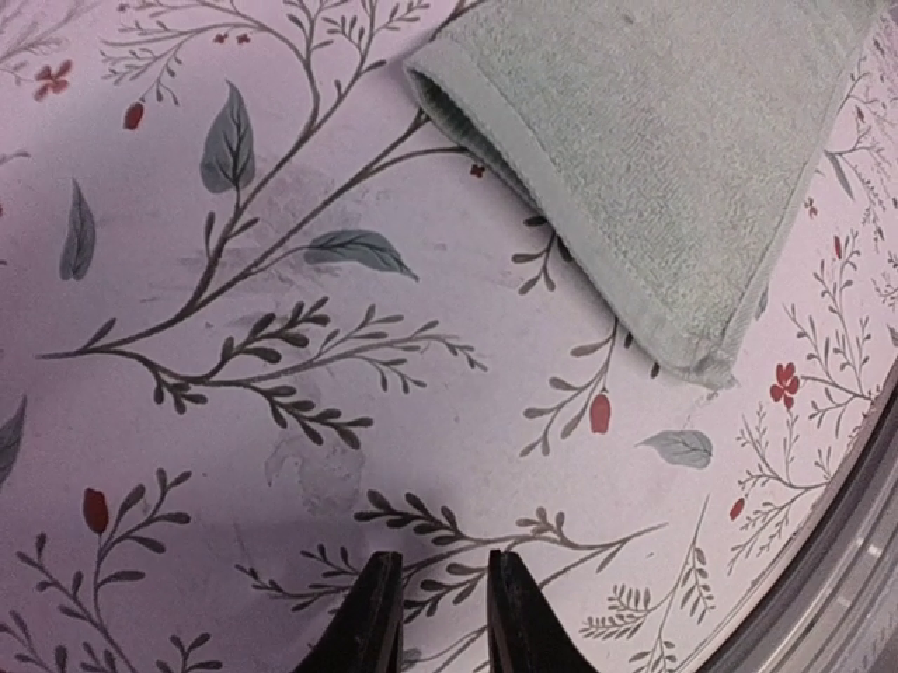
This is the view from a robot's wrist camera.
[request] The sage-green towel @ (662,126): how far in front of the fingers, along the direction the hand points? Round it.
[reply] 4 inches ahead.
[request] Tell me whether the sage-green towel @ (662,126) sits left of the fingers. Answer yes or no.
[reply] no
